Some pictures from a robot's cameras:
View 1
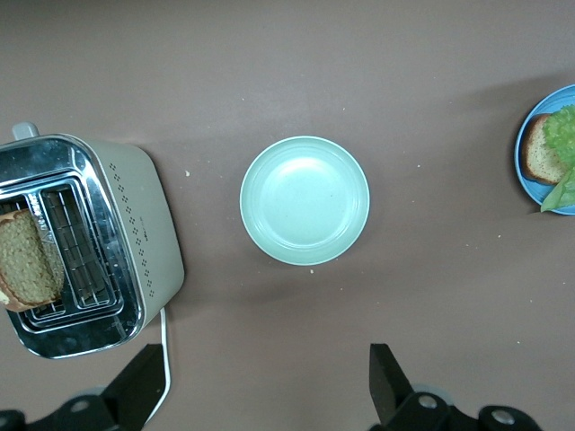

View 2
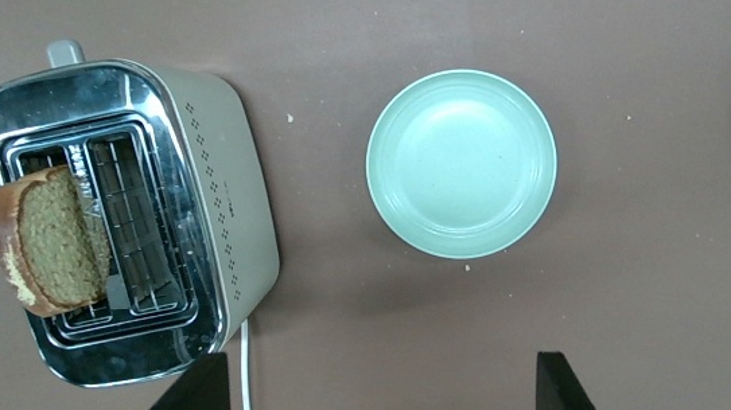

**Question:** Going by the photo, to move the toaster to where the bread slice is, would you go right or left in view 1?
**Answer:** Right.

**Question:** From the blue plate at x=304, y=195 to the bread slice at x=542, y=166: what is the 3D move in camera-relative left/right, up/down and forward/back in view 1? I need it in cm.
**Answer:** 36.3cm right, then 4.3cm up, then 2.1cm back.

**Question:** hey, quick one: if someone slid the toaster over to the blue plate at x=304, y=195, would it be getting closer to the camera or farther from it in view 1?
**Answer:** Farther.

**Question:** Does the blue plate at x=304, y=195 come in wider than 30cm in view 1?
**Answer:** No.

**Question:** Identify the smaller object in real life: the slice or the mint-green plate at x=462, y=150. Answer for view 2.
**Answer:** The slice.

